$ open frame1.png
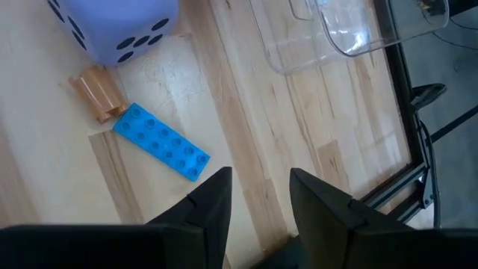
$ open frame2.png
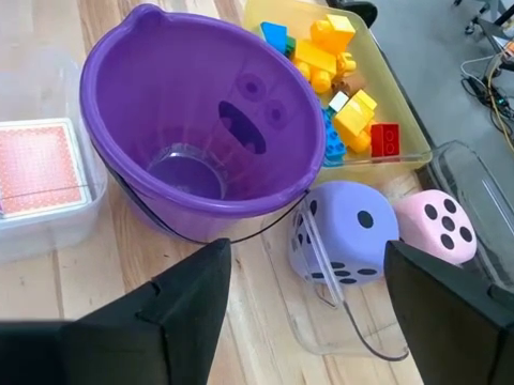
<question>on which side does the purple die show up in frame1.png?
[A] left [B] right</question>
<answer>A</answer>
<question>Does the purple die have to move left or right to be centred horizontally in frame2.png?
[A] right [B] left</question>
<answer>B</answer>
